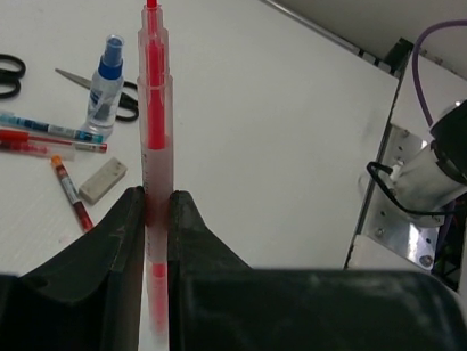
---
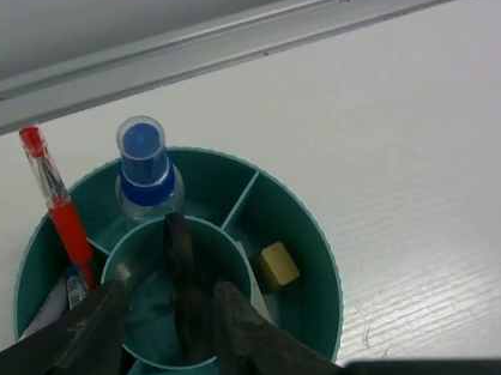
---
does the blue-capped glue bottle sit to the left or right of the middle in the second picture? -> left
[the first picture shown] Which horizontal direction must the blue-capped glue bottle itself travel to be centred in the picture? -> right
